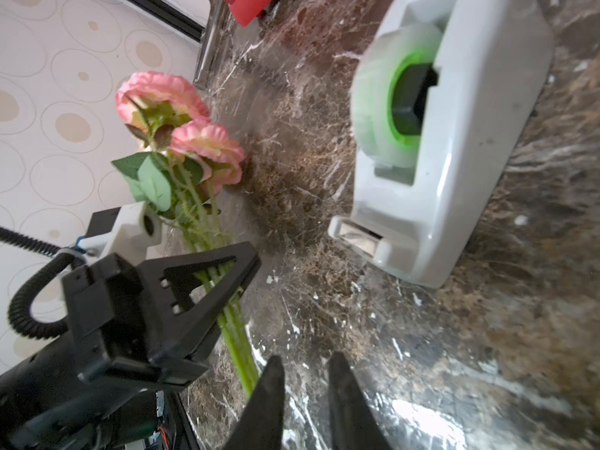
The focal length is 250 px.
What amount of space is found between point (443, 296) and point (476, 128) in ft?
0.24

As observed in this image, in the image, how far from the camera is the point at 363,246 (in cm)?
11.0

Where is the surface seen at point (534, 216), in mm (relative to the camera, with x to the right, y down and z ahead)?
(95, -3, 99)

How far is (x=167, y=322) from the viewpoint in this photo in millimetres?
156

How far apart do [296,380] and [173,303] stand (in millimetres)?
107

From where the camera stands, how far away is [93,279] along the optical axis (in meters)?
0.15

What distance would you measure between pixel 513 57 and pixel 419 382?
0.14 meters

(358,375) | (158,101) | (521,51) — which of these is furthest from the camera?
(158,101)

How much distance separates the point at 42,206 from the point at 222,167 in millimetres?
552

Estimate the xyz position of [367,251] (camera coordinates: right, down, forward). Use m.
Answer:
(0.029, 0.011, 0.109)

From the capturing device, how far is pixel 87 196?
595 mm

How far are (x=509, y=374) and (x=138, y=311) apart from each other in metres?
0.20

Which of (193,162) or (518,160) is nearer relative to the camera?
(518,160)

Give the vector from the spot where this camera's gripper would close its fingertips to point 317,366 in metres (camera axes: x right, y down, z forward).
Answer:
(0.010, 0.044, 0.085)

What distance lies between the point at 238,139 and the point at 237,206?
3.74 inches

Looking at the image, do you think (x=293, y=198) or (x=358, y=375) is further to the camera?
(x=293, y=198)

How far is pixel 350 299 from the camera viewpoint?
166 mm

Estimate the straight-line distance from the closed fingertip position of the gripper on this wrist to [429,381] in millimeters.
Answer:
69

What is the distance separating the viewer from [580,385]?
0.08 meters

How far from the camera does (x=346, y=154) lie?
0.19 metres

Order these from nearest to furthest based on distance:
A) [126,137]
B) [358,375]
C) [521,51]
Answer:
[521,51], [358,375], [126,137]

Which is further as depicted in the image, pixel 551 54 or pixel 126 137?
pixel 126 137

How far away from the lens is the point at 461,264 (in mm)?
118

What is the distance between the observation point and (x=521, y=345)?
0.318 feet

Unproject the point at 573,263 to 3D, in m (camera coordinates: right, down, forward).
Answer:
(0.099, 0.013, 0.089)

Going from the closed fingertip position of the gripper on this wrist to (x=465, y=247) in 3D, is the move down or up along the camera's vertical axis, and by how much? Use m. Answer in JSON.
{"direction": "up", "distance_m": 0.040}

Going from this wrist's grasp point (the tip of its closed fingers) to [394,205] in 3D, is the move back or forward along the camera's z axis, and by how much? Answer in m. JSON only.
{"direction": "forward", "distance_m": 0.021}
